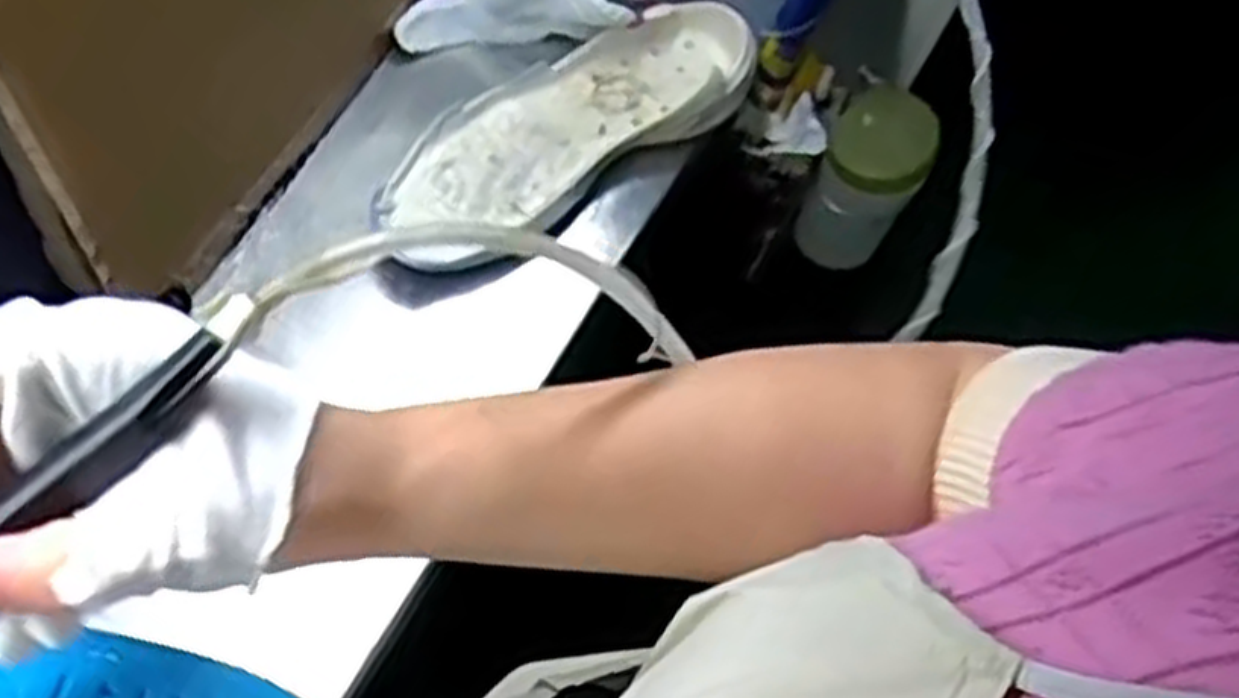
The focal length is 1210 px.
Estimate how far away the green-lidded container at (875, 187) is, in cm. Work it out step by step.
Edges: (900, 88), (832, 270)
Real span ≈ 14.5 cm
Apparent span = √((900 − 832)² + (270 − 88)²) = 194 px
Depth = focal length × real span / apparent span = 1210 × 14.5 / 194 = 90.4 cm
